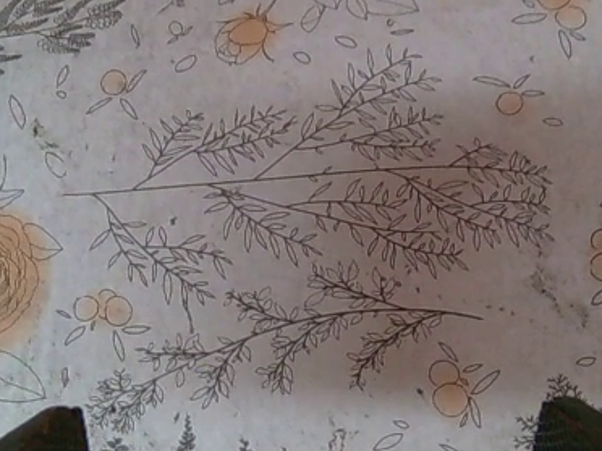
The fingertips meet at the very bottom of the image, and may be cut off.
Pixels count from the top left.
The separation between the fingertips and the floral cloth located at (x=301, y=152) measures 12 centimeters.
